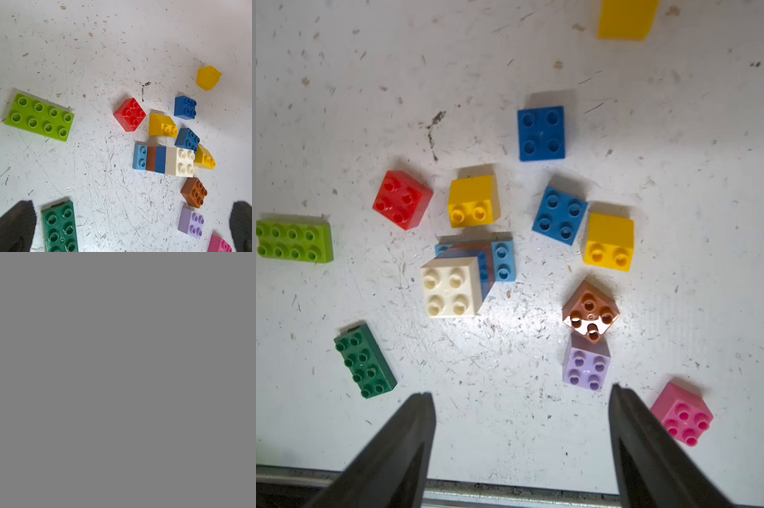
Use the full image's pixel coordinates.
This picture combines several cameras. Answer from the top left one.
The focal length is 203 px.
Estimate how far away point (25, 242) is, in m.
0.088
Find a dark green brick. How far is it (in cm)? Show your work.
Location: (60, 236)
Endpoints: (44, 241), (77, 238)
Span in pixels = √((77 - 44)² + (241 - 238)²) = 33 px
True span ≈ 3.3 cm
Distance = focal length × true span / span in pixels = 203 × 3.3 / 33 = 20.3 cm
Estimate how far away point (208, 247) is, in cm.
34.5
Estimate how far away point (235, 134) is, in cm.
44.6
